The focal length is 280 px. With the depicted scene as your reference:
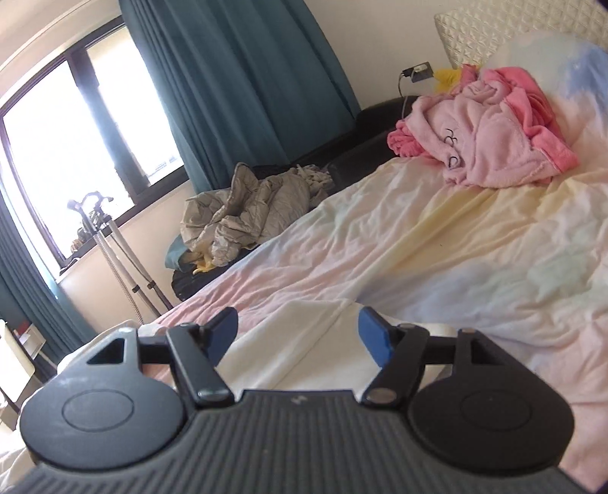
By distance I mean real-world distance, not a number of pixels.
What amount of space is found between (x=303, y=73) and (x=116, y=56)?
131.3 centimetres

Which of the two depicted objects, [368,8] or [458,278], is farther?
[368,8]

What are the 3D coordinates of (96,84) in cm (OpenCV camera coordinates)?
(-132.0, -105.5, 128.8)

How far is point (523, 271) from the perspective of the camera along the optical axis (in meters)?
0.252

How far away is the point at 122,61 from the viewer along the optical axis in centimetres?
132.9

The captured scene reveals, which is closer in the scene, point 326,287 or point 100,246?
point 326,287

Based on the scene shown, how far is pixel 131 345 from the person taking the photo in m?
0.071

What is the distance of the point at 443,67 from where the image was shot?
3.261 feet

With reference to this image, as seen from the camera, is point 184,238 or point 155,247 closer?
point 184,238

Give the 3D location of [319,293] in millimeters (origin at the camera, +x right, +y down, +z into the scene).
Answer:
(33, 73, 422)

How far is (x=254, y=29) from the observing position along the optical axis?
4.592 ft

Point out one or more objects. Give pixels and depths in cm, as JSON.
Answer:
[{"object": "bed", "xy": [436, 243], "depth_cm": 39.3}]

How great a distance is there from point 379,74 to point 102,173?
1857 mm

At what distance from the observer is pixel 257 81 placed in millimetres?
1500

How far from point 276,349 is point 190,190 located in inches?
58.93

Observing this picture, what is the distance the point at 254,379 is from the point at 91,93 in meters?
1.999

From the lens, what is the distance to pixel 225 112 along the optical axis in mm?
1481

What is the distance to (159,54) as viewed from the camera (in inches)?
48.41
